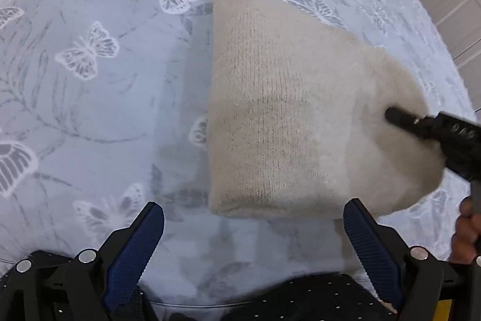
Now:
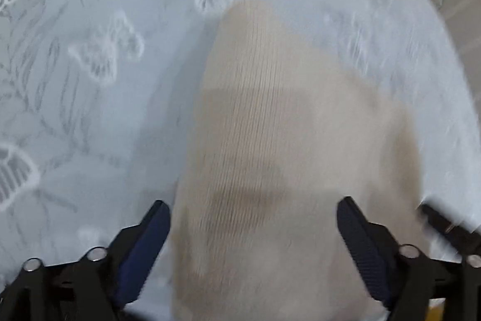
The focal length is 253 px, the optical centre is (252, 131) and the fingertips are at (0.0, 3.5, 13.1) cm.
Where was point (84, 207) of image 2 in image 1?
[78, 182]
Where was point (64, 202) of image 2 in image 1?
[60, 180]
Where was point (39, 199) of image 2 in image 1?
[39, 181]
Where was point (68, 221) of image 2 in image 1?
[64, 195]
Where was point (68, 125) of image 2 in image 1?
[60, 118]
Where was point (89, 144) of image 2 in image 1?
[78, 130]
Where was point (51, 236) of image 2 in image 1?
[50, 211]
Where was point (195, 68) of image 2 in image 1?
[164, 58]
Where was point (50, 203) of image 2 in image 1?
[48, 182]
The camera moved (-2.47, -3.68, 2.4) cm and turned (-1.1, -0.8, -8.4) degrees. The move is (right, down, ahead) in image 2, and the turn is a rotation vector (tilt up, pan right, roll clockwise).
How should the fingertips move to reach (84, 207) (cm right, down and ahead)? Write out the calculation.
Same point in image 1: (78, 182)
Lens distortion: too large to triangulate
Depth by eye ~ 14.7 cm
Right of the camera ~ -12.1 cm
Down from the camera ~ 5.5 cm
Offset = (right, down, depth) - fingertips = (-12.1, 5.5, 14.7) - (0.0, 3.5, 13.1) = (-12.1, 2.0, 1.6) cm
Between the fingers? no
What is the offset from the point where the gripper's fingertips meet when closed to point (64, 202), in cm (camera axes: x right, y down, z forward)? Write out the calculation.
Same point in image 1: (60, 180)
Lens distortion: too large to triangulate
Depth by eye ~ 14.0 cm
Right of the camera ~ -13.4 cm
Down from the camera ~ 5.1 cm
Offset = (right, down, depth) - fingertips = (-13.4, 5.1, 14.0) - (0.0, 3.5, 13.1) = (-13.4, 1.6, 0.9) cm
Between the fingers? no
